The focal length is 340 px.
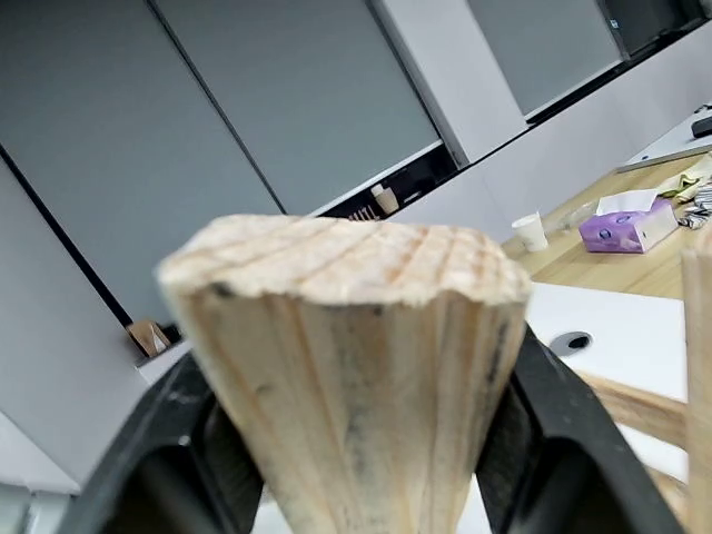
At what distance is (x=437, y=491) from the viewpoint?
6.7cm

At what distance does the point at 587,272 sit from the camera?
0.641 metres

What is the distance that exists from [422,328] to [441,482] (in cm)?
3.6

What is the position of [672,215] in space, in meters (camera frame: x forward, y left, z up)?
(0.607, -0.561, 0.116)

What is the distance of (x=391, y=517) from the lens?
70mm

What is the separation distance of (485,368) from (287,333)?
0.104ft

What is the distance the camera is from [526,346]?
2.45 inches

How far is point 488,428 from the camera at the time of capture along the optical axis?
0.062 m

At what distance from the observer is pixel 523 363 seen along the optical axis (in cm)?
5.9

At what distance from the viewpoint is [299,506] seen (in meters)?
0.069

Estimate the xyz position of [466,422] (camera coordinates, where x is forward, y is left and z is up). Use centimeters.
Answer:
(5.8, -1.8, -2.5)

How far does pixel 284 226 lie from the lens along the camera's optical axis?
0.064 m

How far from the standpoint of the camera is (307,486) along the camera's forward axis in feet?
0.211

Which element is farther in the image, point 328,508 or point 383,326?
point 328,508

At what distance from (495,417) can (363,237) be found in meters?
0.040

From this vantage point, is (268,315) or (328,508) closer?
(268,315)

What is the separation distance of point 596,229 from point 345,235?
0.758 m

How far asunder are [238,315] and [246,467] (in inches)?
1.28

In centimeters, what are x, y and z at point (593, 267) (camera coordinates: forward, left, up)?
(64.8, -44.1, 2.3)

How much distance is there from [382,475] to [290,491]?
18 millimetres
